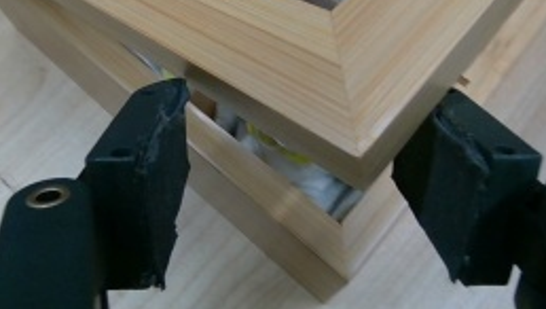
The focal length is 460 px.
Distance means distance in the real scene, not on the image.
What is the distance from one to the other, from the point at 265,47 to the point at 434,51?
0.033 meters

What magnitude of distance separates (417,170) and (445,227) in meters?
0.014

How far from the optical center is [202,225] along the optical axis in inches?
8.43

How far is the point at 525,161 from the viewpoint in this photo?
0.243 feet

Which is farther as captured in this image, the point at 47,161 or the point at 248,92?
the point at 47,161

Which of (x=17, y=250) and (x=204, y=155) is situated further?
(x=204, y=155)

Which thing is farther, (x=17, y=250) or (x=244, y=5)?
(x=244, y=5)

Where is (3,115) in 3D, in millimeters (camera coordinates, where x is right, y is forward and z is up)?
(-142, 237, 21)

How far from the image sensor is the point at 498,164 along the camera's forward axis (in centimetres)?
7.4

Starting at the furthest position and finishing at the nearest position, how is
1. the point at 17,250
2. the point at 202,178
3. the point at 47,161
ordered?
1. the point at 47,161
2. the point at 202,178
3. the point at 17,250

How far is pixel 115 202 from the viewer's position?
77 millimetres

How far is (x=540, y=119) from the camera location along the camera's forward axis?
233mm

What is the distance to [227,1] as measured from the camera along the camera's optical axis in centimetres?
10.2

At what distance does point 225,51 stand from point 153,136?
25 mm

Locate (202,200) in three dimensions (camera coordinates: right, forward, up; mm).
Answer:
(-34, 218, -21)

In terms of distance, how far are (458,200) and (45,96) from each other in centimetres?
22.4

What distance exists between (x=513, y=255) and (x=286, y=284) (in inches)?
5.24

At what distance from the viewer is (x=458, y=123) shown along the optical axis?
0.280ft

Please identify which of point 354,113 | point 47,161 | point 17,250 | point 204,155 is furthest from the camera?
point 47,161

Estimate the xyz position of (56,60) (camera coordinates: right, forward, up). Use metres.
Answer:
(-0.115, 0.237, 0.050)

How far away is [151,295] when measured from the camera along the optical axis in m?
0.203

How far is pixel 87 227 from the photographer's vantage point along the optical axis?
66 mm
